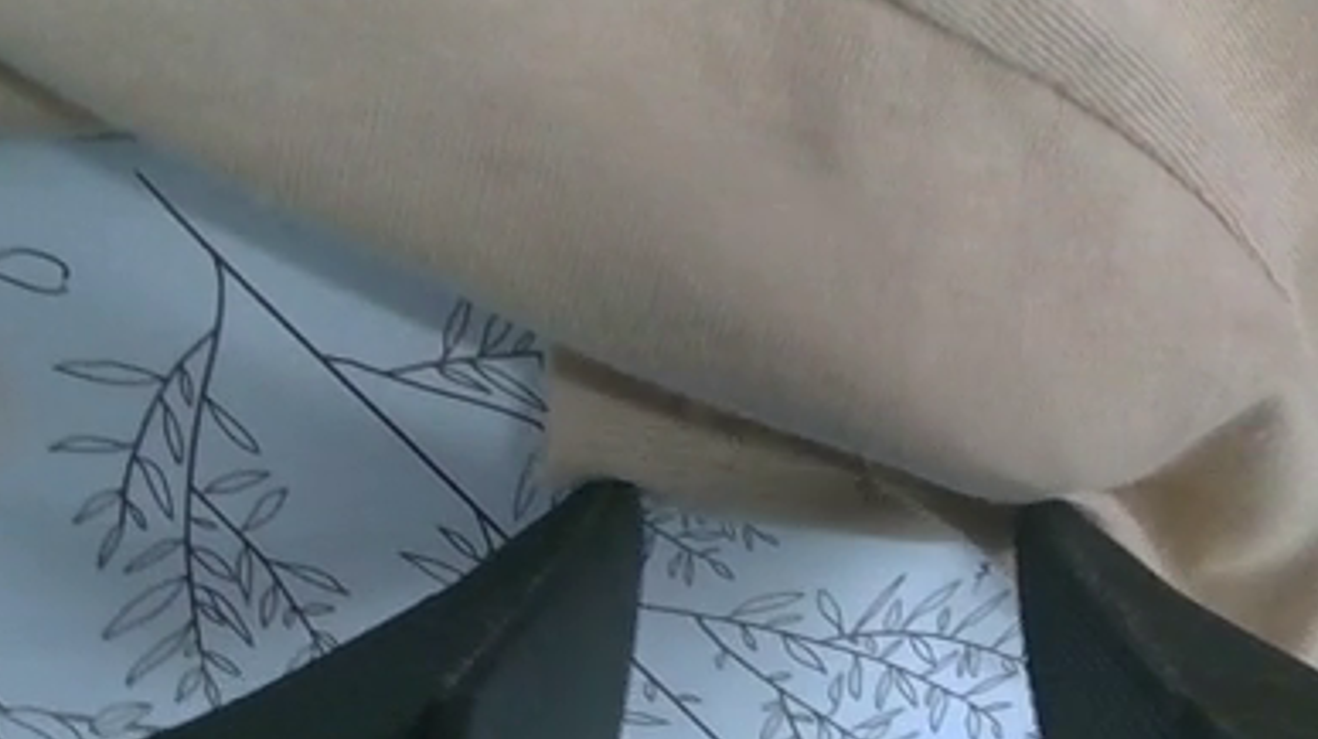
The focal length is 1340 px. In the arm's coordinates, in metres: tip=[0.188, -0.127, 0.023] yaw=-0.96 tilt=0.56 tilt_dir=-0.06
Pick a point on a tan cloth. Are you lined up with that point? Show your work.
Tan cloth: pixel (1258, 39)
Going straight down, the gripper lands at: (815, 517)
Offset right in the image ≈ 0.052 m
Offset up in the image ≈ 0.049 m
Image right, in the arm's axes = (cos(yaw), sin(yaw)) = (cos(-0.96), sin(-0.96)) = (0.574, -0.819)
Image up, in the arm's axes = (-sin(yaw), cos(yaw)) = (0.819, 0.574)
Move = offset right * image right + offset up * image up = 0.052 * (0.574, -0.819) + 0.049 * (0.819, 0.574) = (0.070, -0.014) m
New position = tip + move = (0.188, -0.127) + (0.070, -0.014) = (0.258, -0.141) m
Length of the move = sqrt(0.070^2 + (-0.014)^2) = 0.071 m
Lined up (within 0.02 m)? 0.071 >= 0.02, so no
